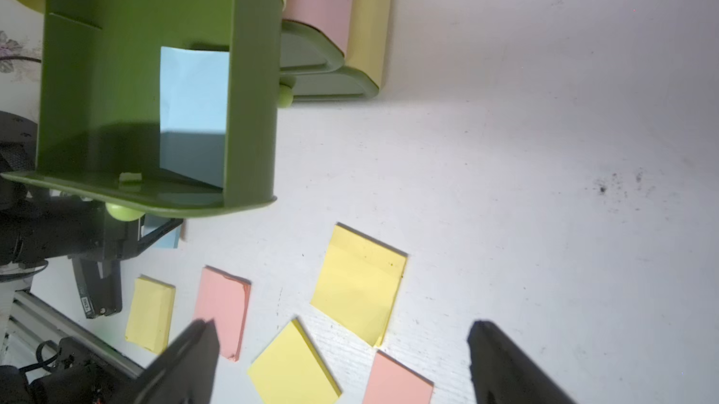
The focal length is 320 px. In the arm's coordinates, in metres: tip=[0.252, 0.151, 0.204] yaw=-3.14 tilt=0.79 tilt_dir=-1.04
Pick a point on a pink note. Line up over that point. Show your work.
Pink note: at (397, 397)
Going straight down, the gripper lands at: (444, 266)
Gap right in the picture ≈ -0.044 m
Gap up in the picture ≈ -0.101 m
Picture right, in the arm's axes = (cos(yaw), sin(yaw)) = (cos(-3.14), sin(-3.14)) = (-1.000, -0.002)
Picture up, in the arm's axes = (-sin(yaw), cos(yaw)) = (0.002, -1.000)
Move = gap right × picture right + gap up × picture up = -0.044 × (-1.000, -0.002) + (-0.101) × (0.002, -1.000) = (0.044, 0.101) m
New position = tip + move = (0.252, 0.151) + (0.044, 0.101) = (0.296, 0.252) m
Distance to move = √(0.044² + 0.101²) = 0.110 m
Lined up to begin with (within 0.02 m)? 0.110 ≥ 0.02, so no
